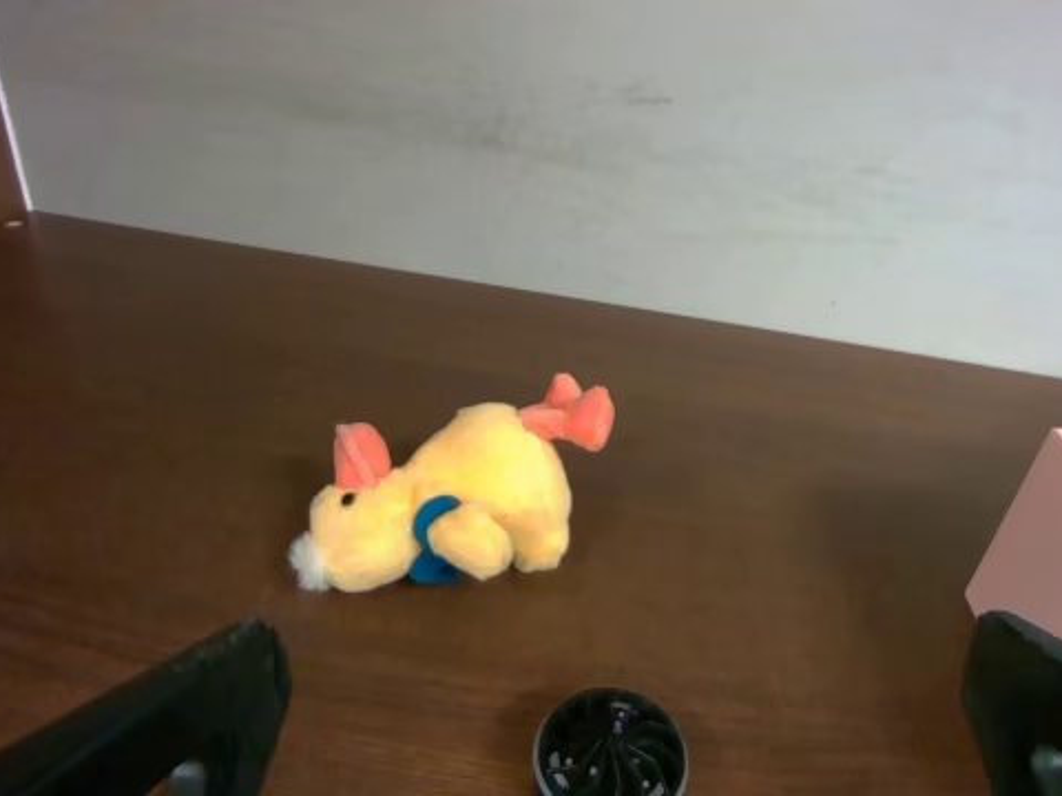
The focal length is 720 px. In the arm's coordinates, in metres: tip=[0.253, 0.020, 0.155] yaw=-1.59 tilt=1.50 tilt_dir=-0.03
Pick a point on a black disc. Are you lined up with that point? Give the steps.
Black disc: pixel (611, 750)
Spot straight below the gripper: below the picture
Error right in the picture ≈ 0.014 m
Error up in the picture ≈ 0.081 m
Picture right, in the arm's axes = (cos(yaw), sin(yaw)) = (cos(-1.59), sin(-1.59)) = (-0.019, -1.000)
Picture up, in the arm's axes = (-sin(yaw), cos(yaw)) = (1.000, -0.019)
Move = error right · picture right + error up · picture up = 0.014 · (-0.019, -1.000) + 0.081 · (1.000, -0.019) = (0.081, -0.016) m
Target = tip + move = (0.253, 0.020) + (0.081, -0.016) = (0.334, 0.004) m
Distance to move = √(0.081² + (-0.016)²) = 0.083 m
Lined up (within 0.02 m)? 0.083 ≥ 0.02, so no
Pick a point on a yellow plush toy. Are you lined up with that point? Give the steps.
Yellow plush toy: pixel (448, 516)
Spot straight below the gripper: below the picture
Error right in the picture ≈ -0.059 m
Error up in the picture ≈ 0.169 m
Picture right, in the arm's axes = (cos(yaw), sin(yaw)) = (cos(-1.59), sin(-1.59)) = (-0.019, -1.000)
Picture up, in the arm's axes = (-sin(yaw), cos(yaw)) = (1.000, -0.019)
Move = error right · picture right + error up · picture up = -0.059 · (-0.019, -1.000) + 0.169 · (1.000, -0.019) = (0.170, 0.056) m
Target = tip + move = (0.253, 0.020) + (0.170, 0.056) = (0.423, 0.076) m
Distance to move = √(0.170² + 0.056²) = 0.179 m
Lined up (within 0.02 m)? 0.179 ≥ 0.02, so no
